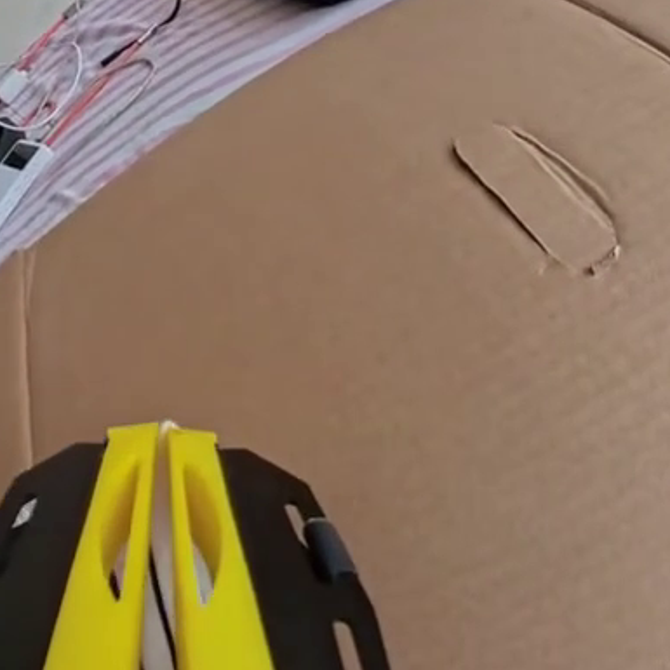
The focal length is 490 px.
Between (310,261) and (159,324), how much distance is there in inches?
7.52

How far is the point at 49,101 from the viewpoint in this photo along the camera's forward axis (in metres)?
1.160

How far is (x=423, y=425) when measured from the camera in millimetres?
402

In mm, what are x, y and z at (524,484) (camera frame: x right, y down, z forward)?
(149, 104, 357)

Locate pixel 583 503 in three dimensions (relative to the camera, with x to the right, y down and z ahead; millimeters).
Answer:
(191, 111, 337)

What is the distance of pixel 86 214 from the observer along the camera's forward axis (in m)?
0.736

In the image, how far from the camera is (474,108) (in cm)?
56.6

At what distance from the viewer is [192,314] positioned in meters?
0.540

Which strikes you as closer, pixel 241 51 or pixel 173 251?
pixel 173 251

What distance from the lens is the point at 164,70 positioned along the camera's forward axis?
947 millimetres

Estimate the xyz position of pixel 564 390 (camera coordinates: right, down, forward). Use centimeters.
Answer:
(18.6, 3.6, 38.4)

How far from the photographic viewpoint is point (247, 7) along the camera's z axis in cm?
96.1

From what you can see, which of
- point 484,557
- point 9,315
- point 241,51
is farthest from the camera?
point 241,51

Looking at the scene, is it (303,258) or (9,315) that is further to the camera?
(9,315)

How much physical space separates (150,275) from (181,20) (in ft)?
2.775

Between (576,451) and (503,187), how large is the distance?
268 mm

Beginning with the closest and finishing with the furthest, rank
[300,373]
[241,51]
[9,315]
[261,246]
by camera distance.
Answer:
1. [300,373]
2. [261,246]
3. [9,315]
4. [241,51]

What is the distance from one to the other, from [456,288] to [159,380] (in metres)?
0.318

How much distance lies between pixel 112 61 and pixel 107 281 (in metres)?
0.837

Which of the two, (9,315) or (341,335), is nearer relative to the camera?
(341,335)

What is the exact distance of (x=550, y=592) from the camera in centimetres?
31.2

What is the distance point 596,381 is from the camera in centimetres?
38.0

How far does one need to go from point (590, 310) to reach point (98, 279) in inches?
23.42
